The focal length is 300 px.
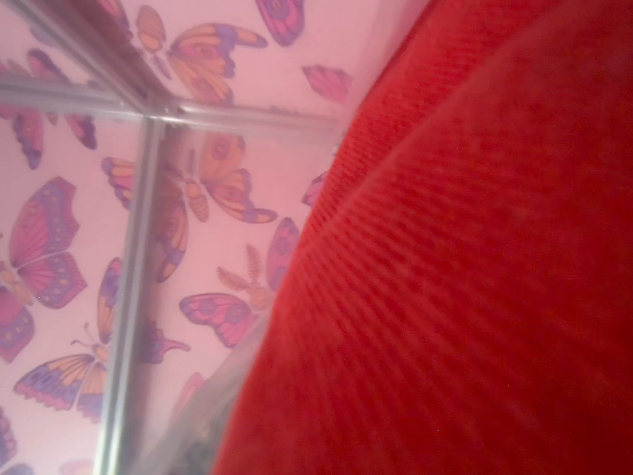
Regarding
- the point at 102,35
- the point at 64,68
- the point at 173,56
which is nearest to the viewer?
the point at 102,35

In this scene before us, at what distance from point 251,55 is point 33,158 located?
1.276 ft

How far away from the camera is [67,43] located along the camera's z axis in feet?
1.037

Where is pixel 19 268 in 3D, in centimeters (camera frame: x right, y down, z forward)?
(-44.4, 4.4, 48.4)

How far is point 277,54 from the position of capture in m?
0.350

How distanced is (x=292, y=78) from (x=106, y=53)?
0.209 meters

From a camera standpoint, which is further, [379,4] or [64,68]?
[64,68]

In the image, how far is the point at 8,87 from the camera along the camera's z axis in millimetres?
479

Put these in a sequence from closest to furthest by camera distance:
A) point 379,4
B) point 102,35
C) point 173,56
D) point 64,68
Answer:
1. point 379,4
2. point 102,35
3. point 173,56
4. point 64,68

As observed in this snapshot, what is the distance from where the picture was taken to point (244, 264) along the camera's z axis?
1.604 feet

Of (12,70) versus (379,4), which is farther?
(12,70)

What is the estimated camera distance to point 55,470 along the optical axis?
47.2 cm

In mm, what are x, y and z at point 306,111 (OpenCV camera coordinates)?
(-14, -180, 465)

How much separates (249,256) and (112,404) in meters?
0.267

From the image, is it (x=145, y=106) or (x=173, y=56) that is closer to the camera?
(x=173, y=56)

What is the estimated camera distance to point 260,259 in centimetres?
49.0

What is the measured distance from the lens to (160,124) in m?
0.470

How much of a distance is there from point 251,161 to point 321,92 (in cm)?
15.7

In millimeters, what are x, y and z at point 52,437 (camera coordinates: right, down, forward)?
(-386, 275, 474)

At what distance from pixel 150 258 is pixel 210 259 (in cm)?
8.7

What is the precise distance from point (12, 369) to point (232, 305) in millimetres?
327

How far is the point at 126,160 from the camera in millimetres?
492

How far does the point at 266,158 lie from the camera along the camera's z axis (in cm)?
49.9
